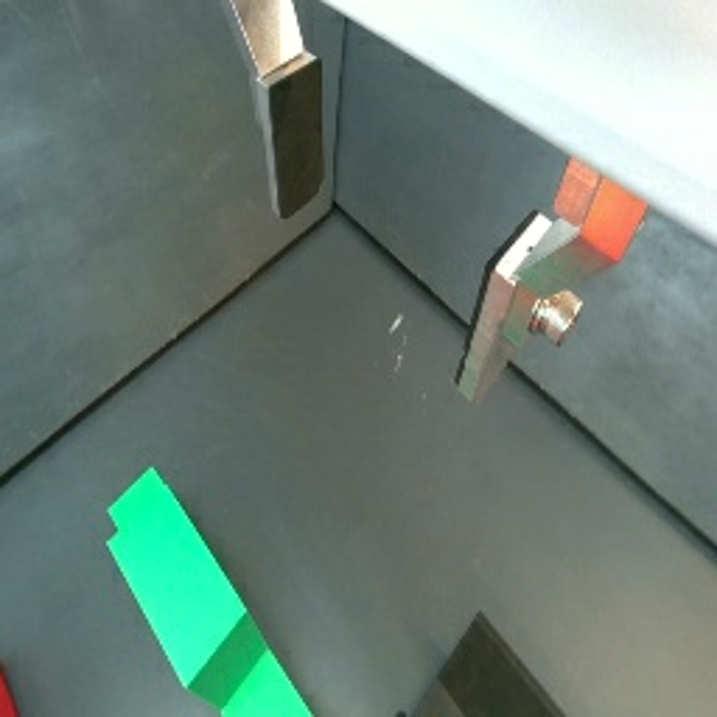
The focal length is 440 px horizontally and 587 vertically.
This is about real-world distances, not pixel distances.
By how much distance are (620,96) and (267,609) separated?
27.0cm

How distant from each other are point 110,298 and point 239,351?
0.101 meters

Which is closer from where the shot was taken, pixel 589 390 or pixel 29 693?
pixel 29 693

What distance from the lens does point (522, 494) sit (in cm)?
30.7

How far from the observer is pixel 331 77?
0.420 m

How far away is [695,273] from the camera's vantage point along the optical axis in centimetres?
25.0

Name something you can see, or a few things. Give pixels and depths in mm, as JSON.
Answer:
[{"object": "board", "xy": [597, 214], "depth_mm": 90}]

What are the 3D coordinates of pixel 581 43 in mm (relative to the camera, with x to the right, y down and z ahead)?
(33, -34, 62)

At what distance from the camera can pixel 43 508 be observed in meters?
0.300

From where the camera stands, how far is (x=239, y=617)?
17.6cm

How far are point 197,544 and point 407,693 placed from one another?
5.65 inches

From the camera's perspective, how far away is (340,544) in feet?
0.952

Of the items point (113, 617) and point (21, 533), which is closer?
point (113, 617)

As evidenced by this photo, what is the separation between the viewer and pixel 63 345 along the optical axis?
319 mm

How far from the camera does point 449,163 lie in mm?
339

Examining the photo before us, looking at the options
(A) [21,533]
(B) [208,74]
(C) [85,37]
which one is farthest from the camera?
(B) [208,74]

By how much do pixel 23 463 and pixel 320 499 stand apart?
0.218 metres

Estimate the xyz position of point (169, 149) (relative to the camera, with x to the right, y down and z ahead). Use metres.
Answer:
(-0.145, -0.128, 0.351)
